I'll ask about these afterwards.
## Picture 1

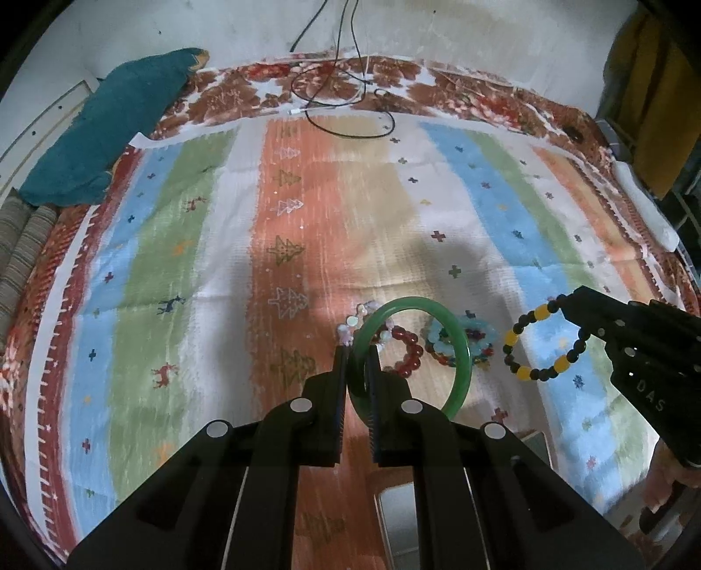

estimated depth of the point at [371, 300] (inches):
11
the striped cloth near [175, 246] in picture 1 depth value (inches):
11
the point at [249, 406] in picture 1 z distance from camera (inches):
8
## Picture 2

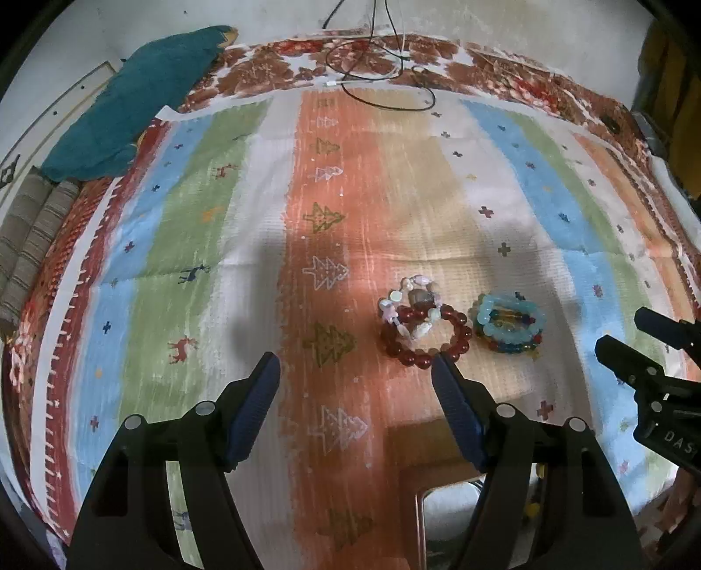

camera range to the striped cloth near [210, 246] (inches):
10
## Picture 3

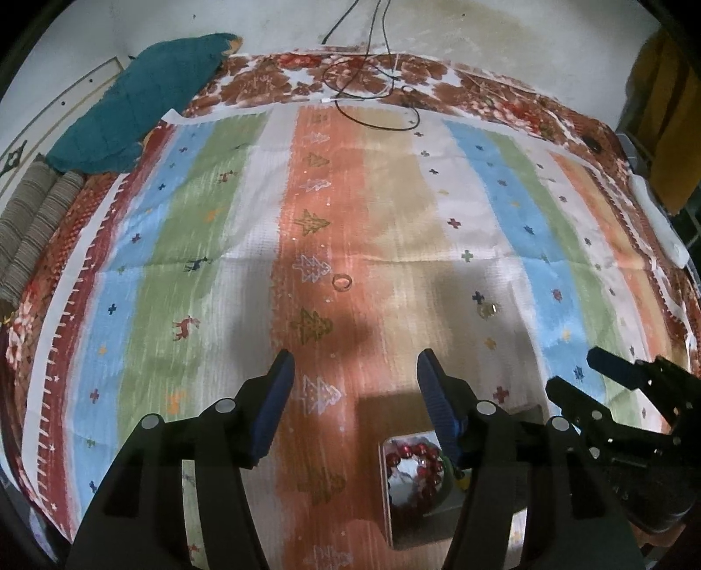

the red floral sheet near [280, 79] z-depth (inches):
21
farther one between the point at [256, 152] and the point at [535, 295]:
point at [256, 152]
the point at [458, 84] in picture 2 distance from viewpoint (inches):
19
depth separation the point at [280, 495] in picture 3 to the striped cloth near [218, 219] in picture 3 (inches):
6
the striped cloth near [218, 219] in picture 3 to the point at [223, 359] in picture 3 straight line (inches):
7
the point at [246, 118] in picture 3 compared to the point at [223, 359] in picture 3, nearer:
point at [223, 359] in picture 3
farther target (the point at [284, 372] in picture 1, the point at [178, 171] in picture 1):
point at [178, 171] in picture 1
